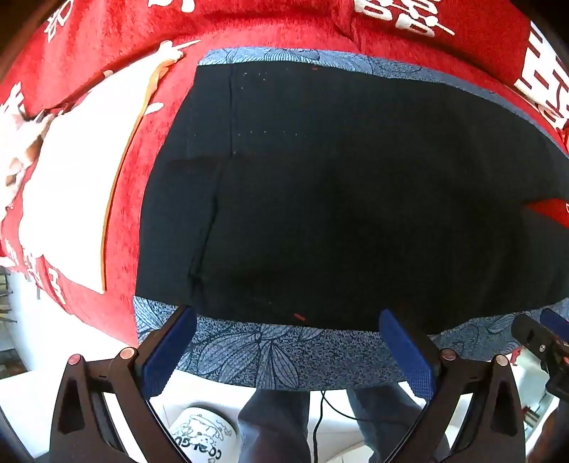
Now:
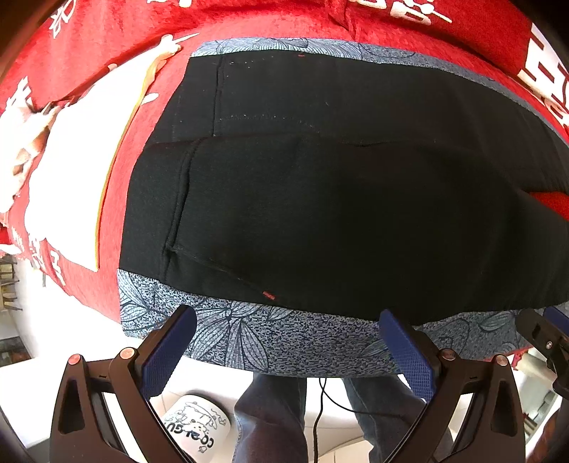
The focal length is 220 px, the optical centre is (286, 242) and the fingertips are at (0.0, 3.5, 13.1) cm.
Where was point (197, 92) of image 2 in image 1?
[210, 104]
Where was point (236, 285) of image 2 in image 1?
[266, 308]
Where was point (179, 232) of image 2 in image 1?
[205, 258]
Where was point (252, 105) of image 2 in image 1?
[271, 121]
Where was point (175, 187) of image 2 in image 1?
[197, 208]
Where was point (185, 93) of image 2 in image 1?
[196, 104]
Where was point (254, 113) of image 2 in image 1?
[274, 129]
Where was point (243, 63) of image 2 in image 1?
[257, 74]
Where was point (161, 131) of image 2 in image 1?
[173, 145]
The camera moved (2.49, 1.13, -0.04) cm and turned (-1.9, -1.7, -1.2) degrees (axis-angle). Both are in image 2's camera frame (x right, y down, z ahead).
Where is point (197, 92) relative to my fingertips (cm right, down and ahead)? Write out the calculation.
Match in image 1: (210, 104)
Lens distortion: too large to triangulate
Depth by eye ~ 18.4 cm
Right of the camera ~ -9.6 cm
Down from the camera ~ -16.4 cm
From the fingertips = (right, down, depth) - fingertips = (-9.6, -16.4, 18.4) - (0.0, 3.5, 13.1) = (-9.6, -19.9, 5.3) cm
Is that point where the fingertips would close? no
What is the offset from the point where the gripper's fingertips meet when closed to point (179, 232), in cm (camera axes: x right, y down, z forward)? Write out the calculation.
Match in image 1: (205, 258)
Lens distortion: too large to triangulate
Depth by eye ~ 13.7 cm
Right of the camera ~ -7.3 cm
Down from the camera ~ -0.7 cm
From the fingertips = (right, down, depth) - fingertips = (-7.3, -0.7, 13.7) - (0.0, 3.5, 13.1) = (-7.3, -4.2, 0.6) cm
Is that point where the fingertips would close? no
